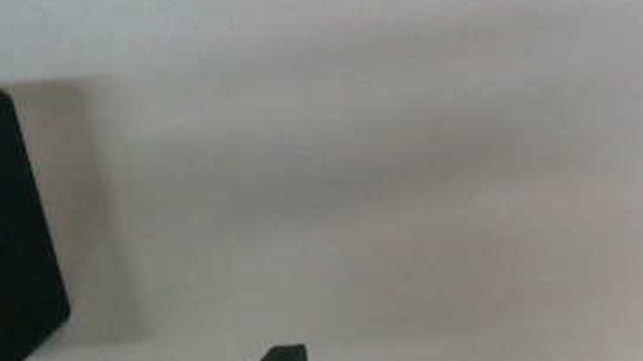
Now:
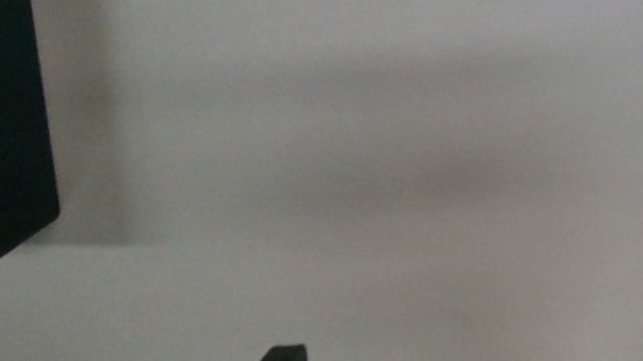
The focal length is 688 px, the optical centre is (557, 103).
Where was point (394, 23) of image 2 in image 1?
[391, 87]
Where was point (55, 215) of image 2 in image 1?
[65, 315]
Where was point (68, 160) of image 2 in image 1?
[72, 257]
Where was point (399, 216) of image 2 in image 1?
[419, 285]
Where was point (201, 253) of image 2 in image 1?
[219, 339]
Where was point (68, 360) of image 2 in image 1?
out of view
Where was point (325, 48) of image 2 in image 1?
[321, 120]
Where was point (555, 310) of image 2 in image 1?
out of view
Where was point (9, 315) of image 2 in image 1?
out of view
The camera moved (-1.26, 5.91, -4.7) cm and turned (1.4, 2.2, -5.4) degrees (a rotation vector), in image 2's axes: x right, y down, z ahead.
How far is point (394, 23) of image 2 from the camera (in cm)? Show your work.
In image 1: (391, 87)
Lens distortion: small
With the camera's turn undone = (391, 87) rotated by (-1.4, -2.2, 5.4) degrees = (364, 87)
Disparity in y = 87 − 23 = 64 px
Pixels from centre = 87 − 103 = -16 px
Depth = (focal length × move down − pixels from centre × move ahead) / disparity = (688 × 5.91 − (-16) × (-4.7)) / 64 = (4066.08 − 75.2) / 64 = 3990.88 / 64 = 62.4 cm
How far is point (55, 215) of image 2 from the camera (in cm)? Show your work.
In image 1: (65, 315)
Lens distortion: too large to triangulate
Depth by eye ≈ 64.2 cm
